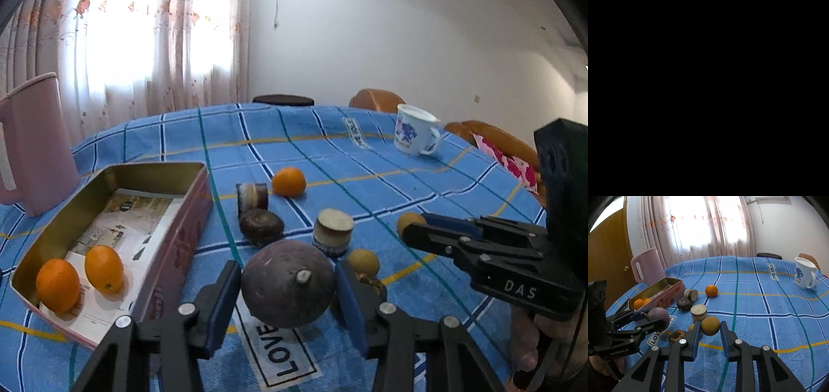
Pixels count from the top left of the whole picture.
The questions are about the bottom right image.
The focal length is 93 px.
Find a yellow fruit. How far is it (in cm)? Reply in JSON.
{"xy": [710, 326], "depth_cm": 11.3}
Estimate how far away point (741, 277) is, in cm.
32.8
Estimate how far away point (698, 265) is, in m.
0.450
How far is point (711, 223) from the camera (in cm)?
105.8
